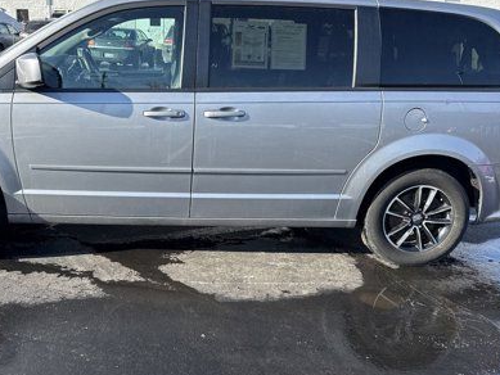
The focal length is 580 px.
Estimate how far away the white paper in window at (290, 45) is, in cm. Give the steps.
Edges: (288, 20), (288, 70)
Physical span ≈ 36.3 cm
Apparent span = 70 - 20 = 50 px
Depth = focal length × physical span / apparent span = 580 × 36.3 / 50 = 421.1 cm
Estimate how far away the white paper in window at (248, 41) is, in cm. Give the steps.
Edges: (250, 18), (250, 69)
Physical span ≈ 36.7 cm
Apparent span = 69 - 18 = 51 px
Depth = focal length × physical span / apparent span = 580 × 36.7 / 51 = 417.4 cm
